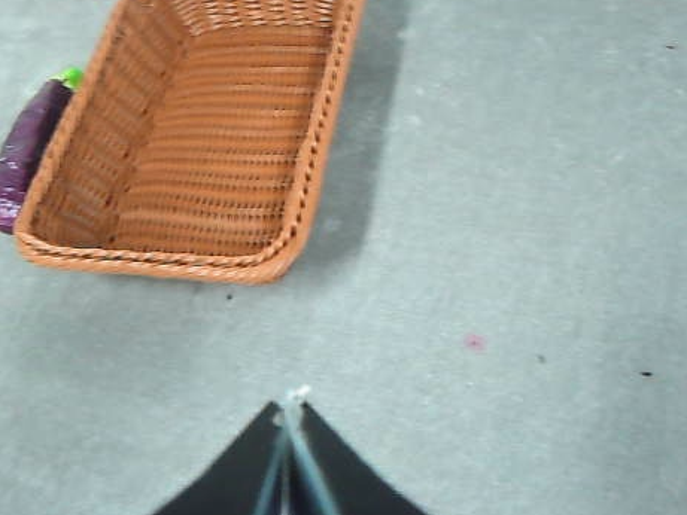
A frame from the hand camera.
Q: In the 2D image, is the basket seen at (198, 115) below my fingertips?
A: No.
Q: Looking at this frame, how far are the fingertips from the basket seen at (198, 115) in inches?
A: About 16.5 inches.
